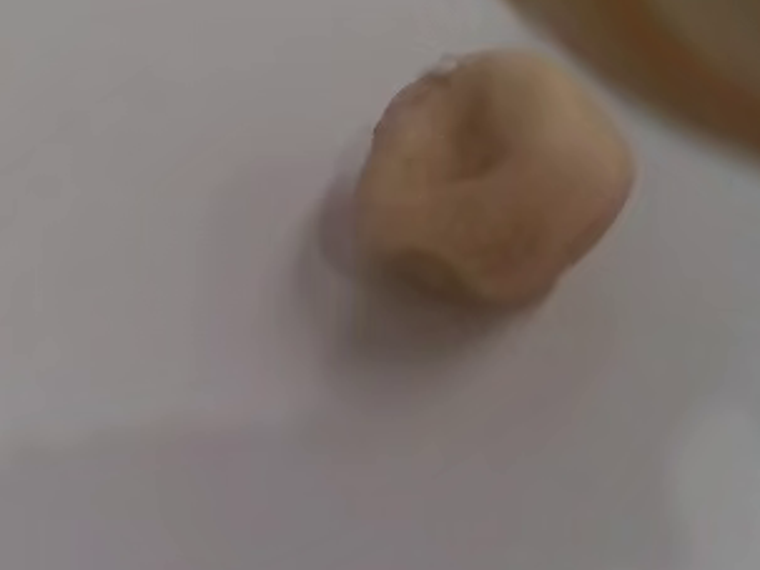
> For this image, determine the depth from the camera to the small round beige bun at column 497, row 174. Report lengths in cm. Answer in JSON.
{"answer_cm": 32.7}
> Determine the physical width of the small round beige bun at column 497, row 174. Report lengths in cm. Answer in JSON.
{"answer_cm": 5.6}
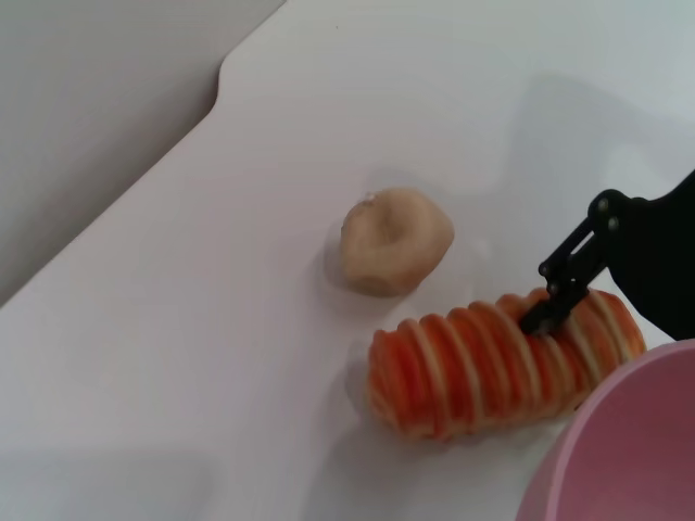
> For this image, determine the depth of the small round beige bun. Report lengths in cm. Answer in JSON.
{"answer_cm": 33.9}
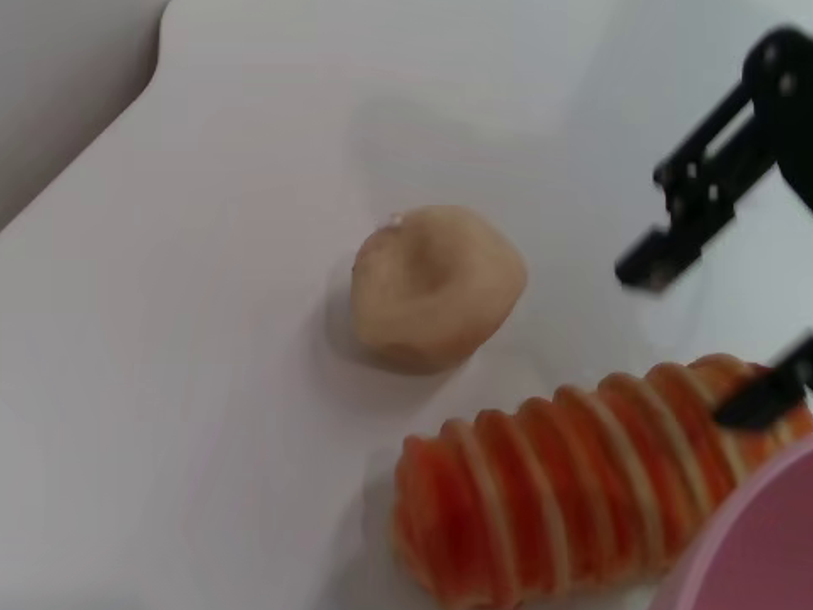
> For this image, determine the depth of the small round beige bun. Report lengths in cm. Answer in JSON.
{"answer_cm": 33.9}
